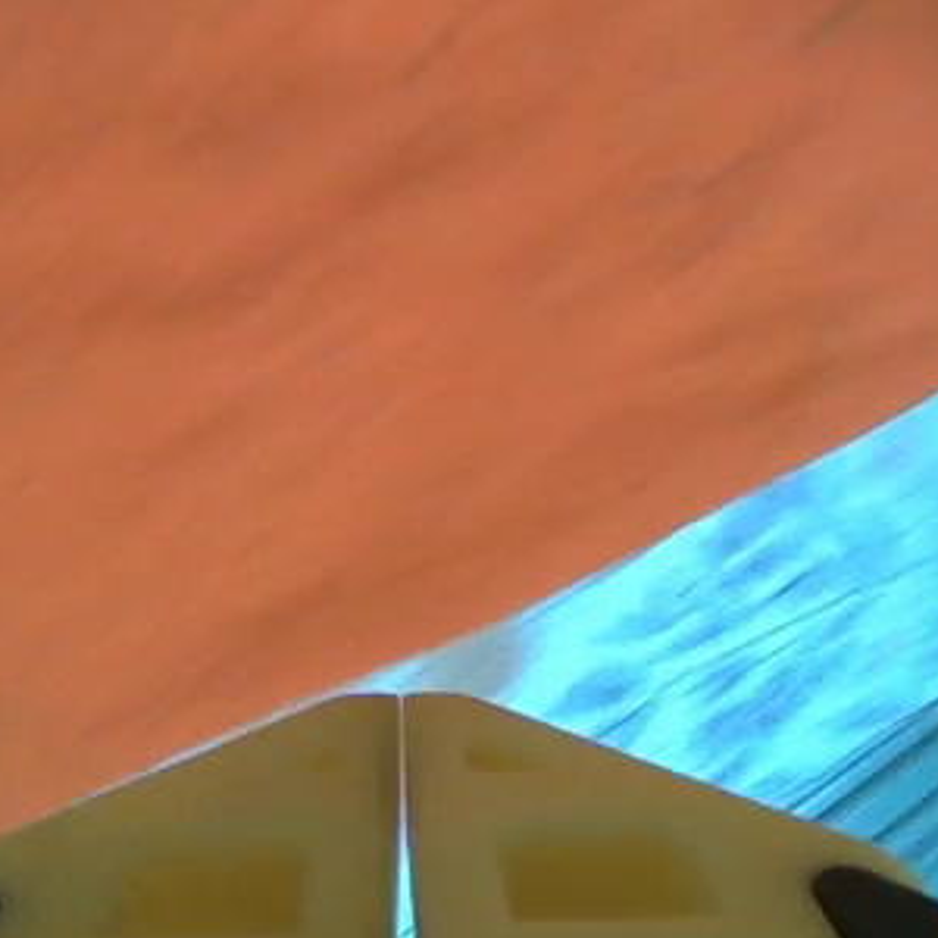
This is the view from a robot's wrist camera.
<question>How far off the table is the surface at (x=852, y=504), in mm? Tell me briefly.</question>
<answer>Its height is 0 mm.</answer>
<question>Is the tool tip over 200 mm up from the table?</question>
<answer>No.</answer>
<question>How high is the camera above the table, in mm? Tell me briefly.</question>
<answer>It's 157 mm up.</answer>
